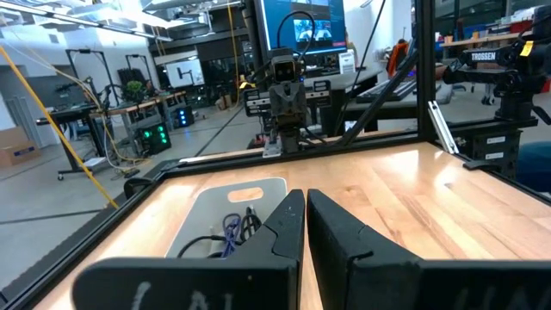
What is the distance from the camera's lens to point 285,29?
101.9 cm

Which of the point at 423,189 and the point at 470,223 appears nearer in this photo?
the point at 470,223

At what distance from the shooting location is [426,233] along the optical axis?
0.379 metres

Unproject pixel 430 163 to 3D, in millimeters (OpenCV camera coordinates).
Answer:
(328, 11, 598)

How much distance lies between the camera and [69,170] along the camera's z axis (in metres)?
4.253

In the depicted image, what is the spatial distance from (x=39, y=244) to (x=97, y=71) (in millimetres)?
3304

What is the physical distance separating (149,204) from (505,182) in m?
0.701

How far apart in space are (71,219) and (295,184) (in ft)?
9.899

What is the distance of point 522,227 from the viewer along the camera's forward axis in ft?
1.180

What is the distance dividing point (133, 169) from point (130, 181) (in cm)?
362.3

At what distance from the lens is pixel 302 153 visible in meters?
0.756

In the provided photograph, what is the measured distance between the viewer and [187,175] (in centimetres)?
77.8

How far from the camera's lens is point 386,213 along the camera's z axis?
0.443m

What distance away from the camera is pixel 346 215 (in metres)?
0.079

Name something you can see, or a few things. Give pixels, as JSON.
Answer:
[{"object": "cables", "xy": [231, 232]}]

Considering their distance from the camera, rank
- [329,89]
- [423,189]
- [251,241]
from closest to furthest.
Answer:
[251,241] → [423,189] → [329,89]

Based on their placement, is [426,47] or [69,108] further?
[69,108]

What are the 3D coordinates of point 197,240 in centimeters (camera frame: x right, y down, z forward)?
(-10.7, 11.0, 37.2)
